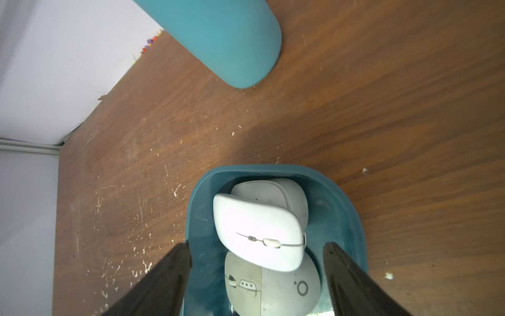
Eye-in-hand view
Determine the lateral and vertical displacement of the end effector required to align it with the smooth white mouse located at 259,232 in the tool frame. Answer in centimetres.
0.5 centimetres right, 3.9 centimetres down.

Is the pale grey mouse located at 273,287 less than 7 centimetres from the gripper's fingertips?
No.

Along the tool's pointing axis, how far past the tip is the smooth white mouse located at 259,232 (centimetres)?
4.7 centimetres.

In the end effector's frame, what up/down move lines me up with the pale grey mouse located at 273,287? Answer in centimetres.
8.8 centimetres down.

